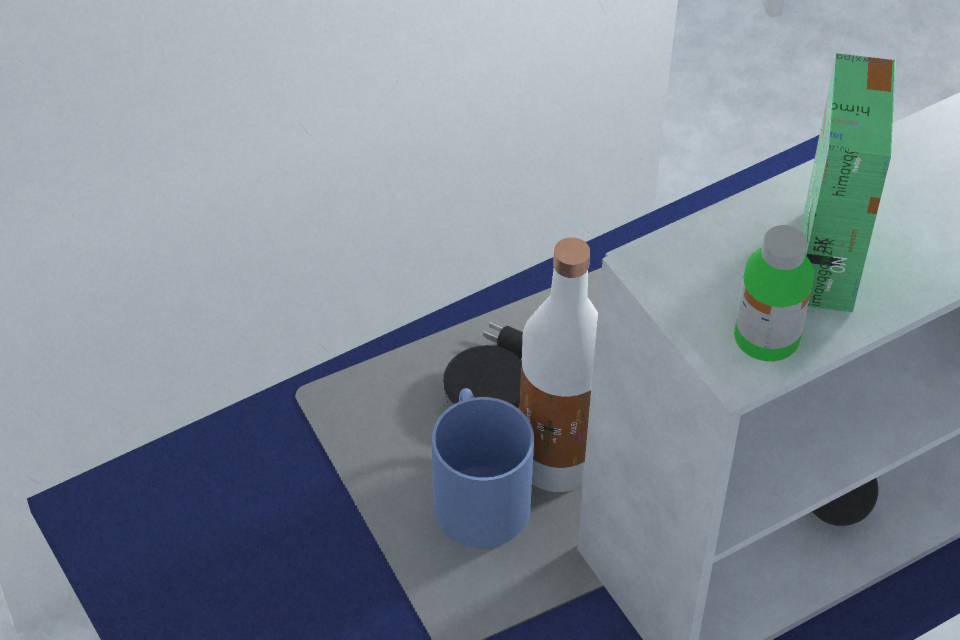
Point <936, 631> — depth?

Depth: 2.57 m.

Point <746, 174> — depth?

Depth: 2.13 m.

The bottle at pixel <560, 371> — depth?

Depth: 1.73 m.

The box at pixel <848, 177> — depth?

Depth: 1.38 m.

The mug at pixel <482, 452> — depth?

Depth: 1.87 m.

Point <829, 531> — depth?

Depth: 1.84 m.

